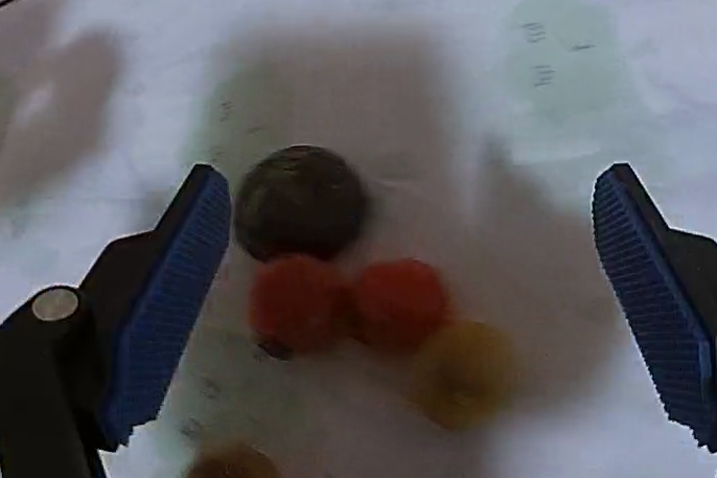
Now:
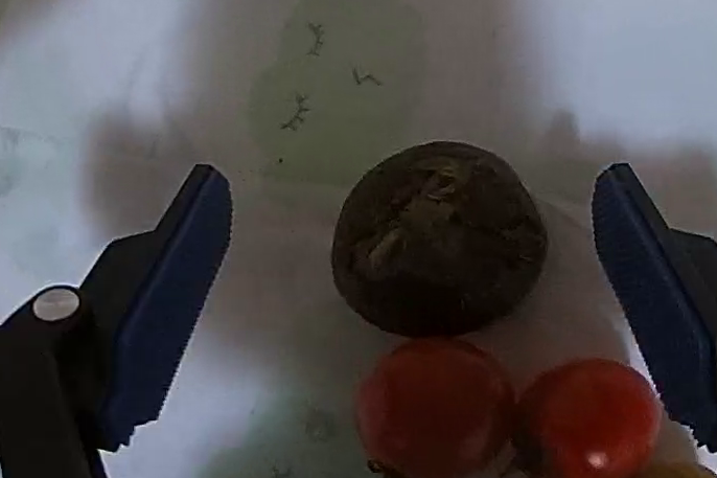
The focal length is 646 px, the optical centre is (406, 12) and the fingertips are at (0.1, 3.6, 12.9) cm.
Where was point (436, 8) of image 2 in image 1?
[300, 81]
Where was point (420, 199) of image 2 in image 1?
[275, 169]
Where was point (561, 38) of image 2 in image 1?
[386, 84]
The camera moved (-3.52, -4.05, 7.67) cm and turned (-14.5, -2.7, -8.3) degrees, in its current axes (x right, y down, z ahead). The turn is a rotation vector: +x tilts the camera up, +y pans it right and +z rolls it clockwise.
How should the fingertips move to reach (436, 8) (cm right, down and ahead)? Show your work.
In image 1: (300, 81)
Lens distortion: small
Corrected for the turn = (300, 81) rotated by (14.5, 2.7, 8.3) degrees = (333, -97)
Parallax in y = -97 − 8 = -105 px
Pixels from centre = -97 − 12 = -109 px
Depth = (focal length × move down − pixels from centre × move ahead) ÷ parallax = (646 × (-4.05) − (-109) × 7.67) ÷ (-105) = (-2616.3 − (-836.03)) ÷ (-105) = -1780.27 ÷ (-105) = 17.0 cm
Right of the camera = (x − centre x) × depth ÷ focal length = (436 − 406) × 17.0 ÷ 646 = 0.8 cm
Down from the camera = (y − centre y) × depth ÷ focal length = (8 − 12) × 17.0 ÷ 646 = -0.1 cm
Offset = (right, down, depth) − fingertips = (0.8, -0.1, 17.0) − (0.1, 3.6, 12.9) = (0.7, -3.7, 4.1) cm
Between the fingers? no
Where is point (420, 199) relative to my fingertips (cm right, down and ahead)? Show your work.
In image 1: (275, 169)
Lens distortion: small
Corrected for the turn = (275, 169) rotated by (14.5, 2.7, 8.3) degrees = (300, -15)
Parallax in y = -15 − 199 = -214 px
Pixels from centre = -15 − 12 = -27 px
Depth = (focal length × move down − pixels from centre × move ahead) ÷ parallax = (646 × (-4.05) − (-27) × 7.67) ÷ (-214) = (-2616.3 − (-207.09)) ÷ (-214) = -2409.21 ÷ (-214) = 11.3 cm
Right of the camera = (x − centre x) × depth ÷ focal length = (420 − 406) × 11.3 ÷ 646 = 0.2 cm
Down from the camera = (y − centre y) × depth ÷ focal length = (199 − 12) × 11.3 ÷ 646 = 3.3 cm
Offset = (right, down, depth) − fingertips = (0.2, 3.3, 11.3) − (0.1, 3.6, 12.9) = (0.1, -0.3, -1.6) cm
Between the fingers? yes
